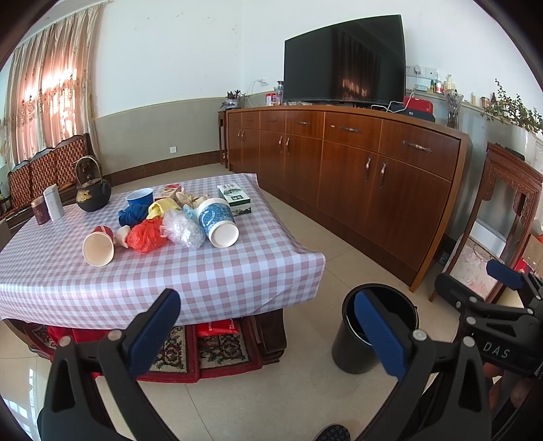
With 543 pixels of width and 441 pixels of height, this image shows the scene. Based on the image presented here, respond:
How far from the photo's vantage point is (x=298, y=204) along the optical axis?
1.505 m

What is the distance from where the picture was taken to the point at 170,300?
95mm

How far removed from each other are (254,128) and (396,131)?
1.326 meters

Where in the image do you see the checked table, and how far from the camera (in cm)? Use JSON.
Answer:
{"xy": [204, 274], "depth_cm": 32.1}

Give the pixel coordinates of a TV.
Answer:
[342, 58]

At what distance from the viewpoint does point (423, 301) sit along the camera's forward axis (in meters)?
0.755

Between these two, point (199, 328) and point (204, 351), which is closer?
point (204, 351)

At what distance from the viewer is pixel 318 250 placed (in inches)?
44.47

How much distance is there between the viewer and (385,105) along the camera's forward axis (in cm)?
81.7

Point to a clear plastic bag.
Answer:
(183, 228)

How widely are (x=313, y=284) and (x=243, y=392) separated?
1.415ft

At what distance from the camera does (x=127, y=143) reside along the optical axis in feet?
6.911

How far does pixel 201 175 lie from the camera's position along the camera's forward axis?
2401mm

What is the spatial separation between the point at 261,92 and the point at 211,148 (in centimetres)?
108.2

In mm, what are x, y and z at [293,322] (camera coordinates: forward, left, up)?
(730, -105, -347)

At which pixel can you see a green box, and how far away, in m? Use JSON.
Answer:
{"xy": [234, 196], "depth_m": 0.484}

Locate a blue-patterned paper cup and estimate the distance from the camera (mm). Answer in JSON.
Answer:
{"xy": [217, 218], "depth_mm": 356}

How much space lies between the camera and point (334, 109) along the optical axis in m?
0.953

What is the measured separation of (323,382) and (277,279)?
459mm

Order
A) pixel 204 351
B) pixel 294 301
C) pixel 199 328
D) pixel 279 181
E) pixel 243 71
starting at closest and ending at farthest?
pixel 294 301 < pixel 204 351 < pixel 199 328 < pixel 279 181 < pixel 243 71

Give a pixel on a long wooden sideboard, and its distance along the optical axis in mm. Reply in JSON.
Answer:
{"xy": [356, 170], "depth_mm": 974}

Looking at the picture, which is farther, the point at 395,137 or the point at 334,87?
the point at 334,87

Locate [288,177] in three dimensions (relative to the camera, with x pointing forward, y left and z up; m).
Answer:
(1.510, -0.177, 0.399)
